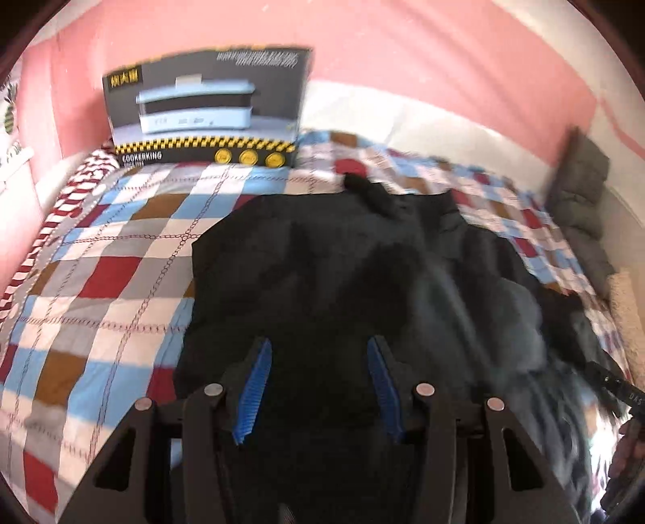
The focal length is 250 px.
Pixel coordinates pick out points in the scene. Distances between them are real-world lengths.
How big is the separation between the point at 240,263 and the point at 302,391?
0.392ft

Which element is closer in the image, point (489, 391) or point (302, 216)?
point (489, 391)

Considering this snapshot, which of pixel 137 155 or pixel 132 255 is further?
pixel 137 155

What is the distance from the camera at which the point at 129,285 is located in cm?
22.9

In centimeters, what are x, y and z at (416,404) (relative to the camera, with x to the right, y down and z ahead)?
(3.2, 4.2, 7.0)

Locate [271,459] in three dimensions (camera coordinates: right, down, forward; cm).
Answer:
(-3.1, 12.1, 12.9)

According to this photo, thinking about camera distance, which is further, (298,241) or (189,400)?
(298,241)

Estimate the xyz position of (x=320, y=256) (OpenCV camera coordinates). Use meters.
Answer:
(0.002, -0.018, 0.230)

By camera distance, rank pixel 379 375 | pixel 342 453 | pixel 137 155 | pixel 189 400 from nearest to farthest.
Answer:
pixel 189 400, pixel 379 375, pixel 342 453, pixel 137 155

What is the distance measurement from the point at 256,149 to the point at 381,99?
363mm

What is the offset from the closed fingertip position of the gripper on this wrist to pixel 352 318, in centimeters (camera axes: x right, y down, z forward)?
(2.6, -0.3, 5.7)

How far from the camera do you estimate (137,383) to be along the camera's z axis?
16.5 cm

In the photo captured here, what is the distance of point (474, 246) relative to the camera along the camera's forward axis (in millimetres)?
318

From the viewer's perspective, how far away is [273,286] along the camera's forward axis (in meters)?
0.205

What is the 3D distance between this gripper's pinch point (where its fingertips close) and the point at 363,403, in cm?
7.1

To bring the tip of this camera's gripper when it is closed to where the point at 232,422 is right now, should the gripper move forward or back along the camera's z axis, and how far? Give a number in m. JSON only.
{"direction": "back", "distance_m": 0.069}

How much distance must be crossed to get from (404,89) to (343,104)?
169 millimetres

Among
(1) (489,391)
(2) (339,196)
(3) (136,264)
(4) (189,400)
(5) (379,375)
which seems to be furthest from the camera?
(2) (339,196)

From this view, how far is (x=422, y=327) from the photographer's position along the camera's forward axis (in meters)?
0.178

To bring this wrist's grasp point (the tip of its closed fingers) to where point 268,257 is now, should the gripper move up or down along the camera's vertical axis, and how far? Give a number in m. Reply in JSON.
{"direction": "up", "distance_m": 0.052}

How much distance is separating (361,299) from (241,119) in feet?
1.256

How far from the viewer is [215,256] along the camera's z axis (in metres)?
0.214

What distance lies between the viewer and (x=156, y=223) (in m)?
0.300

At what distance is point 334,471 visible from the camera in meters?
0.131

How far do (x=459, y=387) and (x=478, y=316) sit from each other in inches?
3.02

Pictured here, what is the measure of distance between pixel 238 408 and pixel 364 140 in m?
0.635

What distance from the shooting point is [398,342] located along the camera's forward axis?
170 millimetres
